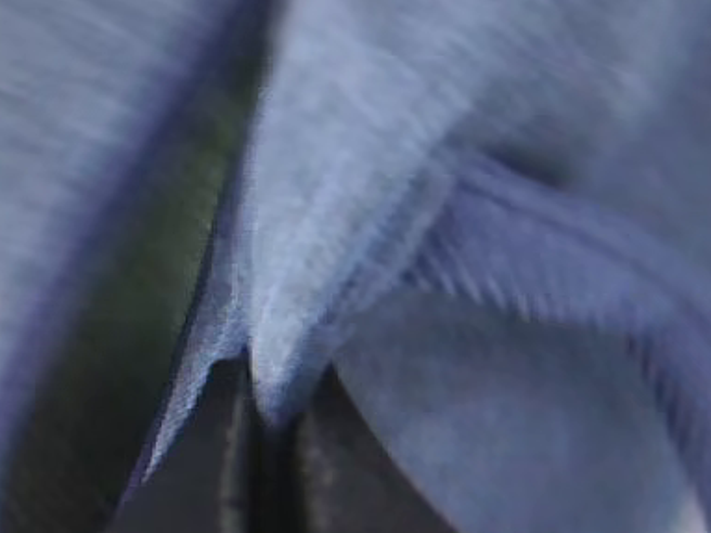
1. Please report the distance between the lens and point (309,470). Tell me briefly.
About 0.090 m from the camera.
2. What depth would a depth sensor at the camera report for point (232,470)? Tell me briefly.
The depth is 0.089 m.
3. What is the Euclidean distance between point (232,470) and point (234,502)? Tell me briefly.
They're about 0.005 m apart.
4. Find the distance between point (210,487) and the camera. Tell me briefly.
The depth is 0.085 m.
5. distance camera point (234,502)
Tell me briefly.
The depth is 0.084 m.
